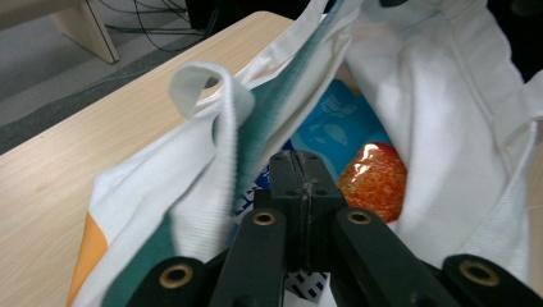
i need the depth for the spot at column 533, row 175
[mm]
Close to 334 millimetres.
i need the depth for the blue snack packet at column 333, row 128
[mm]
Close to 242 millimetres.
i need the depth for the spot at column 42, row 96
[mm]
Close to 1424 millimetres.
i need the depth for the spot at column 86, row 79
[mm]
Close to 1517 millimetres.
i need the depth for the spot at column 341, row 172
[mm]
Close to 221 millimetres.
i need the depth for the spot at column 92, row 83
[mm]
Close to 1497 millimetres.
